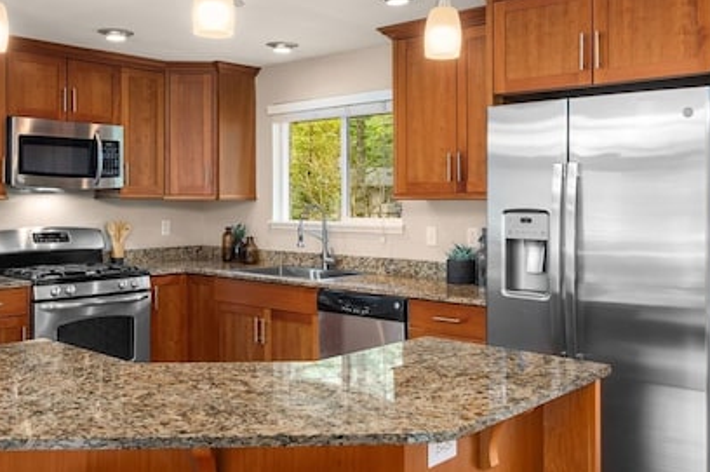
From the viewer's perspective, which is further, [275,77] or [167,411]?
[275,77]

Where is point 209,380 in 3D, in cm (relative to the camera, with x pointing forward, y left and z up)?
(188, 36, -35)

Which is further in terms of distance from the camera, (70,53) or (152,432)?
(70,53)

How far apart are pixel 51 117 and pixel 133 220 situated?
41.8 inches

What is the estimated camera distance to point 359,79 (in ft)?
16.0

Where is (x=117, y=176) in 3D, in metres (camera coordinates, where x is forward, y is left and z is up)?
(4.90, 1.52, 0.38)

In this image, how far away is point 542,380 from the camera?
75.7 inches

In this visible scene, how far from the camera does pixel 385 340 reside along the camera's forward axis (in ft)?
12.8

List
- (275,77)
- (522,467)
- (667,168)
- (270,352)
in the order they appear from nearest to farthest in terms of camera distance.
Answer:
1. (522,467)
2. (667,168)
3. (270,352)
4. (275,77)

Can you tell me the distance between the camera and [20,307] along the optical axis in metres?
4.08

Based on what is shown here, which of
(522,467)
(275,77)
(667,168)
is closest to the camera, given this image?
(522,467)

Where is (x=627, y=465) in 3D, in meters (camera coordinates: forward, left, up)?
(3.00, -1.05, -0.88)

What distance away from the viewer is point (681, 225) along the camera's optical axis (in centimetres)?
286

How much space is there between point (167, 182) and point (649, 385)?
342 cm

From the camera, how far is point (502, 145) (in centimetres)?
331

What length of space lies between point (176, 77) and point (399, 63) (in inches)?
69.7

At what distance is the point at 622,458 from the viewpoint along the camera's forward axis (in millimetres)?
3008

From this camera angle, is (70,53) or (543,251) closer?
(543,251)

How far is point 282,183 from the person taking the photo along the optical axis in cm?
547

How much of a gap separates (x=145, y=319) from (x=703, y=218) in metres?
3.18

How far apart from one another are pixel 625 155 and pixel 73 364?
211 centimetres

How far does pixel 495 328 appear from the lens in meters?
3.35

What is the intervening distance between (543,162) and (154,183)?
2901 mm
